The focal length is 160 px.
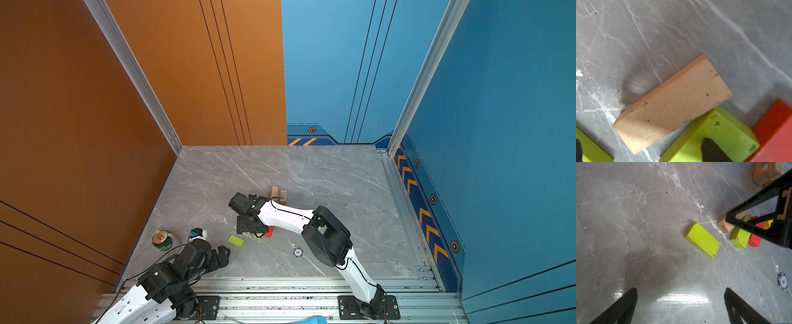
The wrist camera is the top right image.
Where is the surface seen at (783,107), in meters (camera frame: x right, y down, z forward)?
(0.052, 0.012, 0.109)

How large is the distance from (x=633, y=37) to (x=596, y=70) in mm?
38

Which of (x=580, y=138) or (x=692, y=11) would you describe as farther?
(x=580, y=138)

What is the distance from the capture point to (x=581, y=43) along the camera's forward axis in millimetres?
105

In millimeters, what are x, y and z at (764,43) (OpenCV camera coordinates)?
(44, -21, 106)

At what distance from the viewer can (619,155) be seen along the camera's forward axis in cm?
13.4

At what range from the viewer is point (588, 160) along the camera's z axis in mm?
118

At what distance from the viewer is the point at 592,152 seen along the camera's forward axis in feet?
0.41

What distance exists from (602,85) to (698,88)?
0.232ft

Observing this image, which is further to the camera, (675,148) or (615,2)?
(675,148)

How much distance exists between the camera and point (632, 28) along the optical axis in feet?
0.34

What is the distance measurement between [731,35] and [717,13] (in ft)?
0.05

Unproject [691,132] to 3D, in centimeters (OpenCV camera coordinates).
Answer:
(0.3, 2.9, 11.2)

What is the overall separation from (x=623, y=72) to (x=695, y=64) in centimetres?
5.1

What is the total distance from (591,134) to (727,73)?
11.4 centimetres

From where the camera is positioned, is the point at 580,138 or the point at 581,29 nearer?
the point at 581,29

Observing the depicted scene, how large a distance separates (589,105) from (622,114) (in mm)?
32

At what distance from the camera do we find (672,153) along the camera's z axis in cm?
11.9

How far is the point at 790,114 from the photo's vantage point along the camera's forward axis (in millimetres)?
104

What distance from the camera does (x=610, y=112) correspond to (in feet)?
0.40

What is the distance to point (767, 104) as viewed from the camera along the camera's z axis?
0.385 ft
